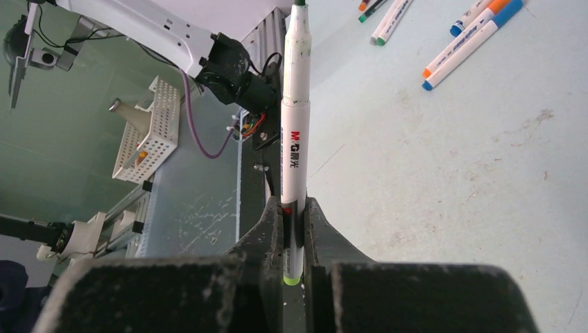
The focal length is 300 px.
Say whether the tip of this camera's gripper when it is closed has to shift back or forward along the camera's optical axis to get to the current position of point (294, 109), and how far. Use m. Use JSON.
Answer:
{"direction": "back", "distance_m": 0.049}

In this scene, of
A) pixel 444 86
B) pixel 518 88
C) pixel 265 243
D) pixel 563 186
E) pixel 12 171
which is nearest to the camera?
pixel 265 243

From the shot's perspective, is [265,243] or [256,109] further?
[256,109]

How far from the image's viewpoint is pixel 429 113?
336mm

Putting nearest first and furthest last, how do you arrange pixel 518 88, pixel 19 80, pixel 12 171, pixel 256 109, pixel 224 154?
pixel 518 88, pixel 256 109, pixel 224 154, pixel 19 80, pixel 12 171

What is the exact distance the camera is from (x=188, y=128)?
81.3cm

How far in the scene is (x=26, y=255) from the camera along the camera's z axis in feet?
3.166

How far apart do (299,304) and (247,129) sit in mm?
340

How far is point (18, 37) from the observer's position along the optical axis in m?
0.601

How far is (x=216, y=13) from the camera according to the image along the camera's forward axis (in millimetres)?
739

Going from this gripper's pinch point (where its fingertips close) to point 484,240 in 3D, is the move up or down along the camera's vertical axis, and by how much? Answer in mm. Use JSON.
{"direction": "down", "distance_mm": 45}

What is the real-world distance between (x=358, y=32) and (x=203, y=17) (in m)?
0.455

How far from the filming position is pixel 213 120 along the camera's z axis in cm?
72.2

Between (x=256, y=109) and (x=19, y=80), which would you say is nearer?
(x=256, y=109)

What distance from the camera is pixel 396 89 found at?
0.381 metres

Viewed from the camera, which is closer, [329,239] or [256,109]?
[329,239]

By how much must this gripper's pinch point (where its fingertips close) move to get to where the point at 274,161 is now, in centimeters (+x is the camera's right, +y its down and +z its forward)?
(-3.5, -2.6, 34.3)

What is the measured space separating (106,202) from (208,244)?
1557mm

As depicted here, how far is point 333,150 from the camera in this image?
0.416 m

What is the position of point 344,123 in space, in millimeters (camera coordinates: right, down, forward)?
(68, -61, 420)

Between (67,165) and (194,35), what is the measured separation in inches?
58.87

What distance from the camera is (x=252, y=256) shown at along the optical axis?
78 mm

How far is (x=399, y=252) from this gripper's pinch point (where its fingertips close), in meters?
0.194

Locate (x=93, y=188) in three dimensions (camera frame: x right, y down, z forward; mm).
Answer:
(-1136, 121, 1658)

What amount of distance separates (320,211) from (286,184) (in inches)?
0.68

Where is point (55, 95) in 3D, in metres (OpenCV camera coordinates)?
(-1.053, -0.311, 1.286)

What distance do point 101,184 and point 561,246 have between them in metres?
1.933
